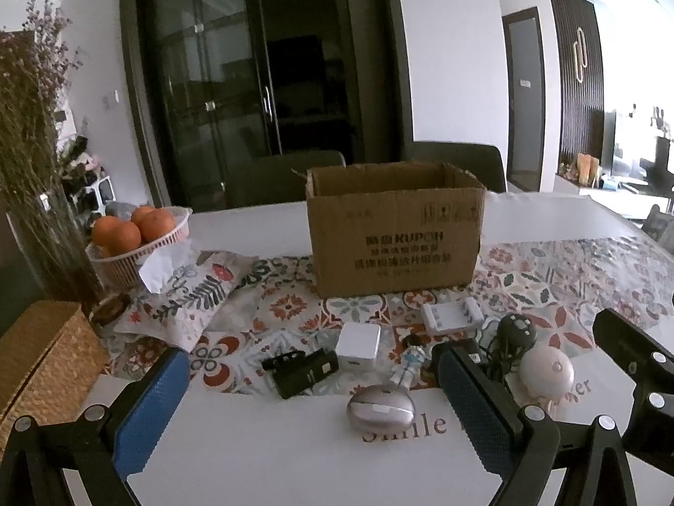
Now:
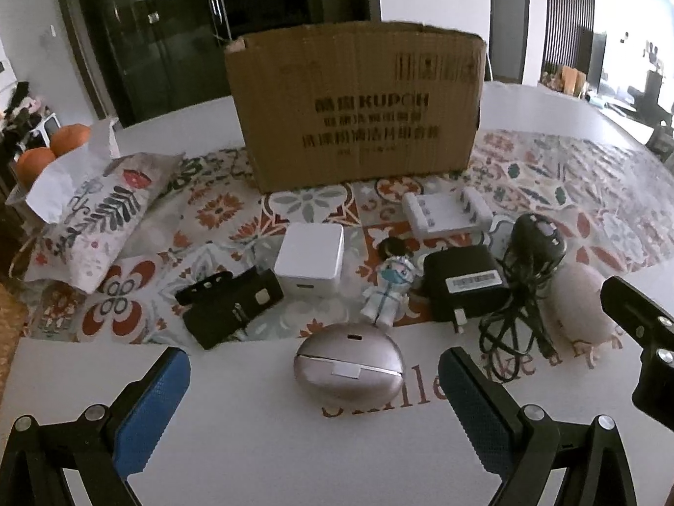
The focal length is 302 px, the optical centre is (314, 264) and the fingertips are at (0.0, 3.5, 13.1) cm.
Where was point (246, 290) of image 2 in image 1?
[316, 363]
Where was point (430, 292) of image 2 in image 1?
[435, 370]
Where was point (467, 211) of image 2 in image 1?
[466, 315]
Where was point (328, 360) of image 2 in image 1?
[369, 404]
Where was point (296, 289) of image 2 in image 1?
[347, 365]
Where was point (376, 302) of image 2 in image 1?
[399, 374]
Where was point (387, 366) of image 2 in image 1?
[406, 408]
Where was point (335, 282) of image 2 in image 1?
[374, 361]
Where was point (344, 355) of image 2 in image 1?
[379, 401]
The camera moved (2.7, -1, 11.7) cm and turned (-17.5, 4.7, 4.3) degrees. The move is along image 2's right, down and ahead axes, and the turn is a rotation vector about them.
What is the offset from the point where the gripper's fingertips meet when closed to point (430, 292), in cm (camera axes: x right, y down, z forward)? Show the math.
Same point in image 1: (435, 370)
Lens distortion: too large to triangulate
Estimated depth ≈ 18.5 cm
Right of the camera ≈ 7.6 cm
Down from the camera ≈ 1.9 cm
Offset = (right, down, depth) - fingertips = (7.6, 1.9, 18.5) - (0.0, 3.5, 13.1) = (7.6, -1.6, 5.4) cm
Between the fingers? no
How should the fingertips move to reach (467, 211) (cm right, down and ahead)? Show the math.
Same point in image 1: (466, 315)
Lens distortion: too large to triangulate
Estimated depth ≈ 23.9 cm
Right of the camera ≈ 13.5 cm
Down from the camera ≈ -4.6 cm
Offset = (right, down, depth) - fingertips = (13.5, -4.6, 23.9) - (0.0, 3.5, 13.1) = (13.5, -8.1, 10.8) cm
Between the fingers? no
